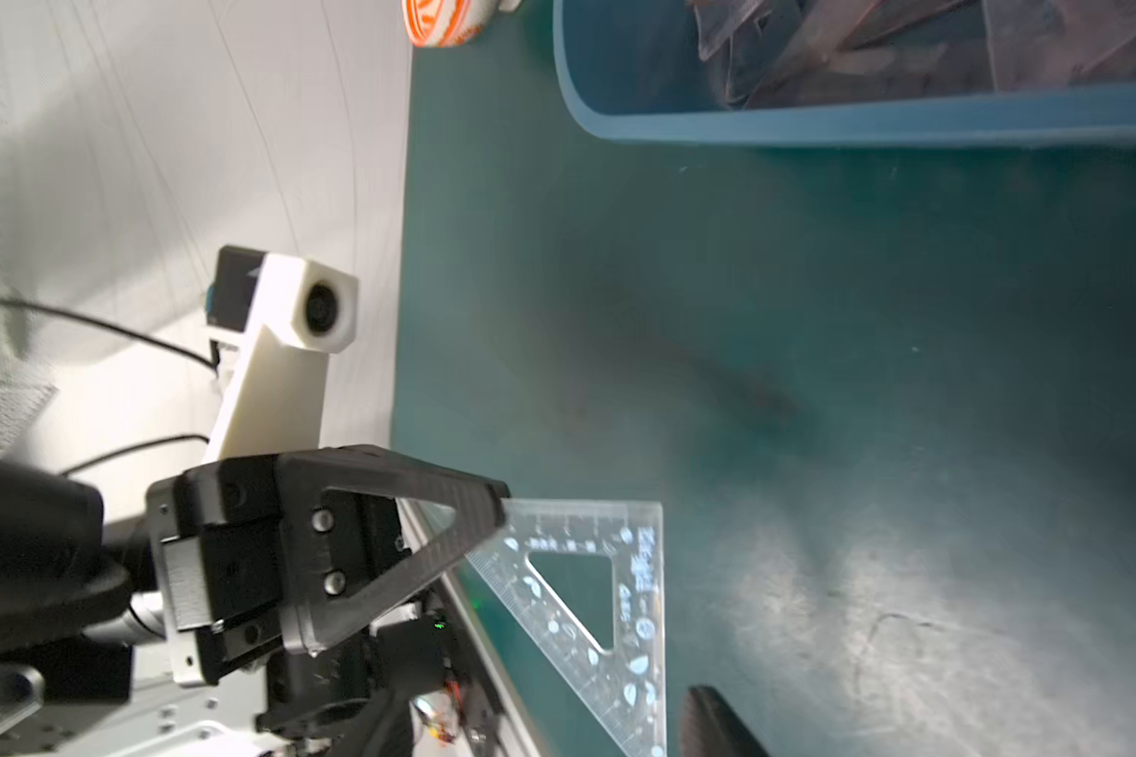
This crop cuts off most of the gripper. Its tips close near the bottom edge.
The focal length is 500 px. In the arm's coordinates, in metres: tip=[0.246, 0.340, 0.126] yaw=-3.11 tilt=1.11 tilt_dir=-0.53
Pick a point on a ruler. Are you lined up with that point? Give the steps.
Ruler: at (638, 620)
Where the gripper would land if it went straight down: (866, 623)
Error right in the image: about -0.024 m
Error up in the image: about 0.006 m
Image right, in the arm's axes = (cos(yaw), sin(yaw)) = (cos(-3.11), sin(-3.11)) = (-1.000, -0.032)
Image up, in the arm's axes = (-sin(yaw), cos(yaw)) = (0.032, -1.000)
Move = error right * image right + error up * image up = -0.024 * (-1.000, -0.032) + 0.006 * (0.032, -1.000) = (0.024, -0.005) m
New position = tip + move = (0.246, 0.340) + (0.024, -0.005) = (0.270, 0.335) m
Length of the move = sqrt(0.024^2 + (-0.005)^2) = 0.025 m
Lined up (within 0.02 m)? 0.025 >= 0.02, so no
